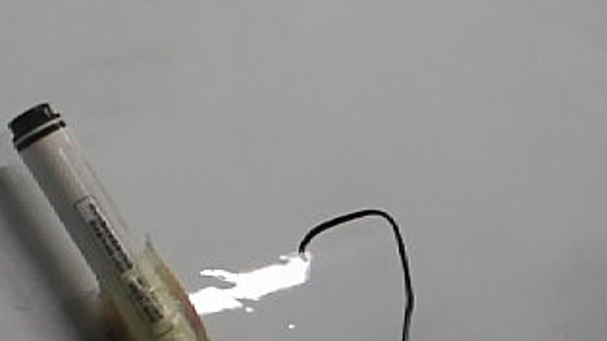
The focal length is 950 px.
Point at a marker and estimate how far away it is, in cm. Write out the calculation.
Pixel: (137, 282)
Opposite edges: (92, 268), (140, 239)
Apparent span = √((140 − 92)² + (268 − 239)²) = 56 px
Physical span ≈ 1.5 cm
Depth = focal length × physical span ÷ apparent span = 950 × 1.5 ÷ 56 = 25.4 cm
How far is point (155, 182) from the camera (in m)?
0.30
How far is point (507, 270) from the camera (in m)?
0.40
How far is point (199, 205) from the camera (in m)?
0.30
